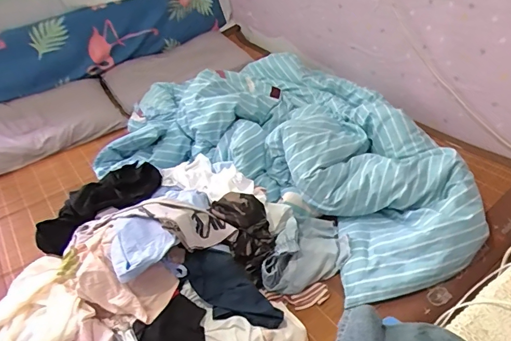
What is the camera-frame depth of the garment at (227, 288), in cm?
98.7
